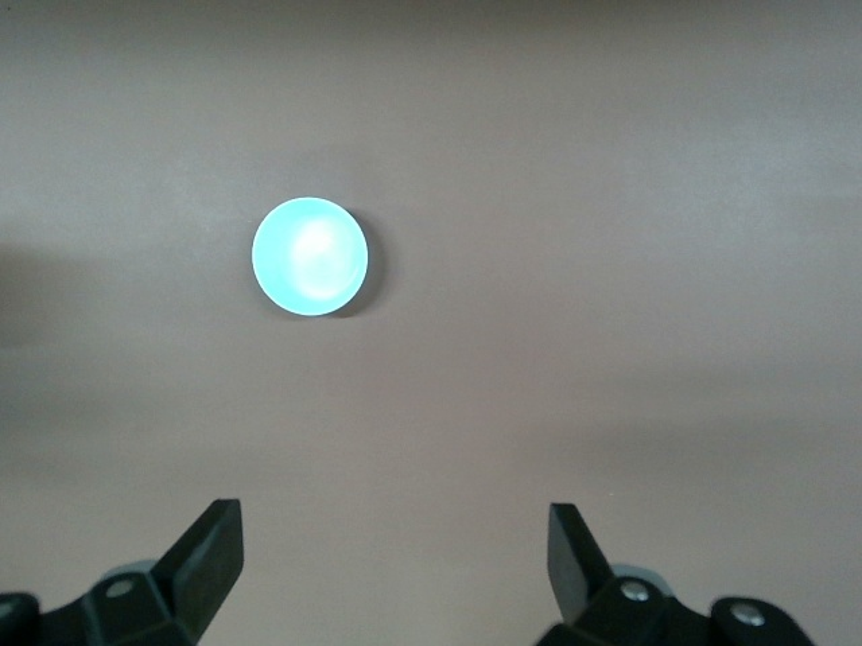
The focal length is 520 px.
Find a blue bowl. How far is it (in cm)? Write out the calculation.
Position in the image: (310, 256)
Endpoints: (251, 257), (368, 257)
Span in pixels = 368 - 251 = 117 px
Physical span ~ 12.2 cm
Depth = focal length * physical span / span in pixels = 520 * 12.2 / 117 = 54.2 cm
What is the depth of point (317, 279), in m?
0.568
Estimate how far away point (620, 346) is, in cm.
56.9
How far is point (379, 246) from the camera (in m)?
0.569
